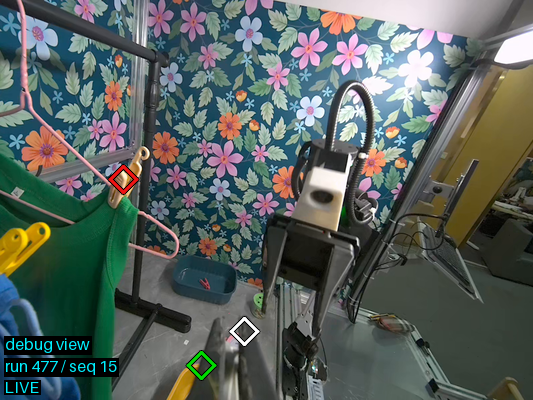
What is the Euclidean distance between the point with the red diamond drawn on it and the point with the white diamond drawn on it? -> 8.1 in
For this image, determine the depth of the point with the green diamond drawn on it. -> 2.5 in
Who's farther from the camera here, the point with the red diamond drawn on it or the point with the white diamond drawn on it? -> the point with the red diamond drawn on it
